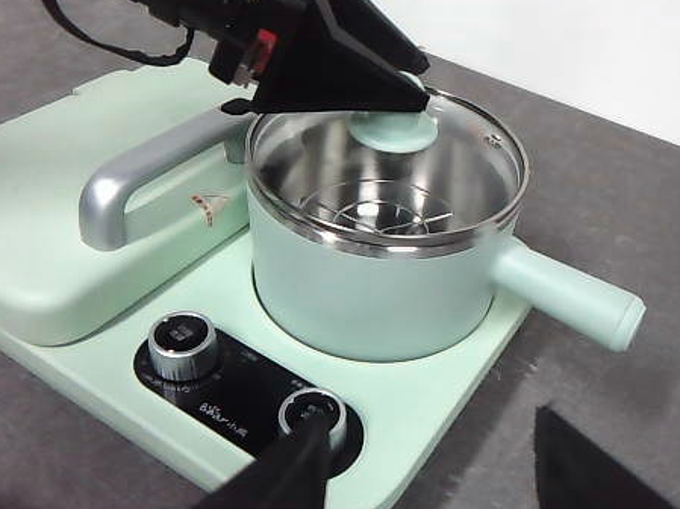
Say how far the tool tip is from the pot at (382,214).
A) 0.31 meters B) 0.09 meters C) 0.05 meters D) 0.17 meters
A
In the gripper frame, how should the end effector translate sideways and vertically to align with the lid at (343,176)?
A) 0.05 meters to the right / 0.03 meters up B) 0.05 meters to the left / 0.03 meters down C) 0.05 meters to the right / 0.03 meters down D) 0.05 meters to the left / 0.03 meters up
B
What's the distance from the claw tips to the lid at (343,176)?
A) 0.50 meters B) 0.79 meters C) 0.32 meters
C
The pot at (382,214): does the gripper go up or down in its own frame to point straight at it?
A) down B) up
A
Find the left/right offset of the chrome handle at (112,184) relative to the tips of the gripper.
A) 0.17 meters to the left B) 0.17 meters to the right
A
